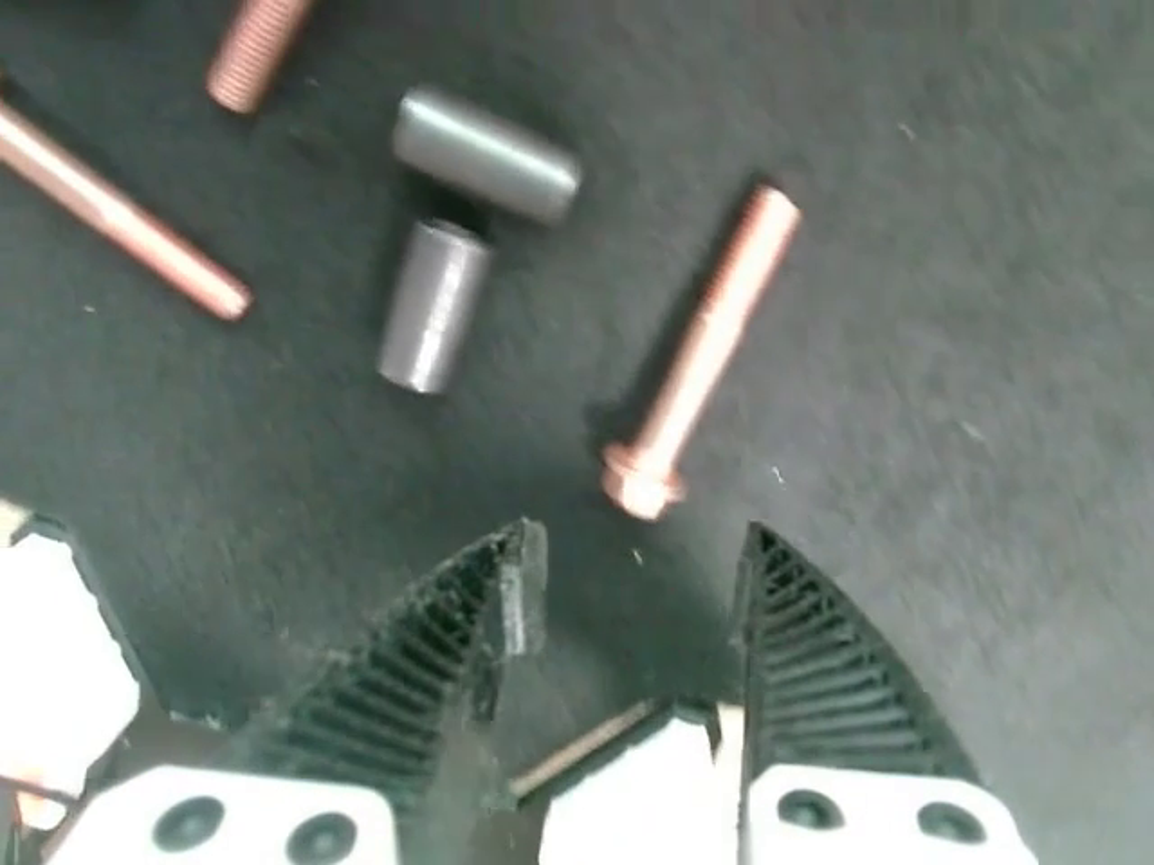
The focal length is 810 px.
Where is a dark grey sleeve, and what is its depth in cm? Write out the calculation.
Location: (433, 305)
Edge pixels: (405, 386), (458, 227)
Size in pixels = √((458 − 405)² + (386 − 227)²) = 168 px
Real size ≈ 3.6 cm
Depth = focal length × real size ÷ size in pixels = 810 × 3.6 ÷ 168 = 17.4 cm
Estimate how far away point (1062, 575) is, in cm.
20.2
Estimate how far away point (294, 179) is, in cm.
17.4
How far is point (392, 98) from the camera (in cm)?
16.7
